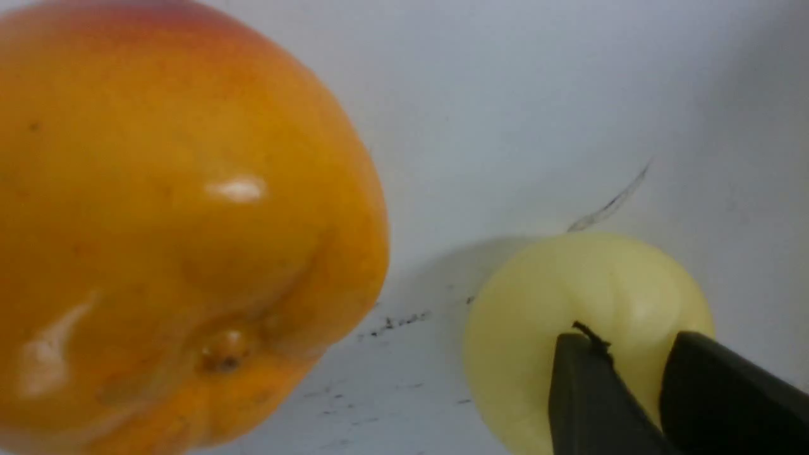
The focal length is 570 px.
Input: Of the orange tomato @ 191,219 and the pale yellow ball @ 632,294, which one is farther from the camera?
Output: pale yellow ball
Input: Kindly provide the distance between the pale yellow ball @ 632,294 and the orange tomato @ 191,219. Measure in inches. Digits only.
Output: 3.2
